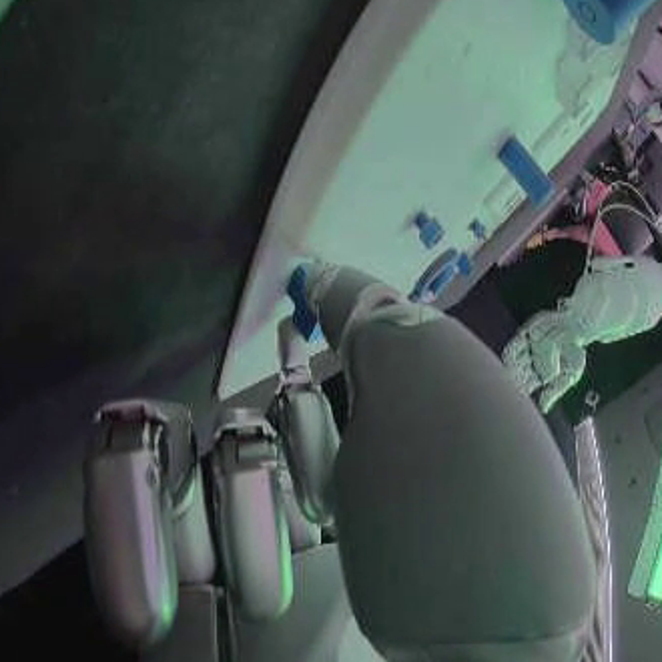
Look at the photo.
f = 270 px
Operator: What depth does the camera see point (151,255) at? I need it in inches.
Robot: 3.3 inches
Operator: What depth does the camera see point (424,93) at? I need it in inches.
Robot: 3.0 inches
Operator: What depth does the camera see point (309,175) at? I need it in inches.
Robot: 3.5 inches
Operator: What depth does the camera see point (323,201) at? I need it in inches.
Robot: 3.6 inches
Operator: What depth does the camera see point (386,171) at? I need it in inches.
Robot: 3.9 inches
